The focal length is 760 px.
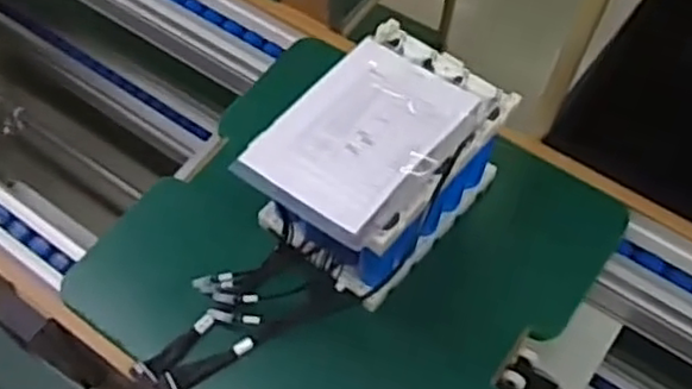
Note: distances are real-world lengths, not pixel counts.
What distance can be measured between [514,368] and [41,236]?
0.586 meters

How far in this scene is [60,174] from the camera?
6.042 feet

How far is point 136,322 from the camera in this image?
834 millimetres

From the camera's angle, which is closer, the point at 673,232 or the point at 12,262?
the point at 12,262

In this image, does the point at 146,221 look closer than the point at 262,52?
Yes

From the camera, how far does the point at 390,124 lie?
777 mm

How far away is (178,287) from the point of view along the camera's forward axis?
0.848 m

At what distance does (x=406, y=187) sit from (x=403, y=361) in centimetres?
20.1

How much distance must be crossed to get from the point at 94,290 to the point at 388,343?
341 mm

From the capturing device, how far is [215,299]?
838mm

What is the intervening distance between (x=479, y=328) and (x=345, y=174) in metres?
0.238

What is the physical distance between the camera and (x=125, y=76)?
1.486 m

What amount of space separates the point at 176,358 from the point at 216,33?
21.08 inches

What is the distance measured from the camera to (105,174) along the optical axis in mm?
1886

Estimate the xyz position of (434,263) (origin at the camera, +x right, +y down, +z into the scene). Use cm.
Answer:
(10.1, 8.0, 88.6)

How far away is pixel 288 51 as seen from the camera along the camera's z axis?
3.461 ft

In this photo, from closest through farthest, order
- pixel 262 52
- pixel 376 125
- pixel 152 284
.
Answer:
pixel 376 125 → pixel 152 284 → pixel 262 52

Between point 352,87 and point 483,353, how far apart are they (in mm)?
315

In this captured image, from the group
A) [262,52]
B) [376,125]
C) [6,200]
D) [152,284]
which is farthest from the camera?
[262,52]

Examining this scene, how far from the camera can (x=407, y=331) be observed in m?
0.831

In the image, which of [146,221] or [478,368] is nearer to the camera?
[478,368]

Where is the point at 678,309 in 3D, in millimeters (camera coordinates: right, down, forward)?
(392, 138, 934)

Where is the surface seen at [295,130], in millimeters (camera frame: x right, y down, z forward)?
(-52, -65, 779)
